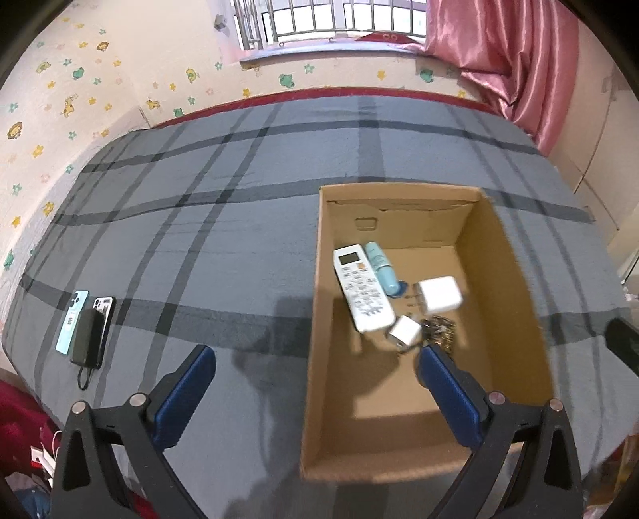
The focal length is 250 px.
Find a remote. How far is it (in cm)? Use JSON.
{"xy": [371, 310], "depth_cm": 28.3}
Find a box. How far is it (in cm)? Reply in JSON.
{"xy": [374, 426], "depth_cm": 23.2}
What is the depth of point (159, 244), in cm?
43.0
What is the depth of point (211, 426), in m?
0.238
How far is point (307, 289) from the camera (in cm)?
33.9
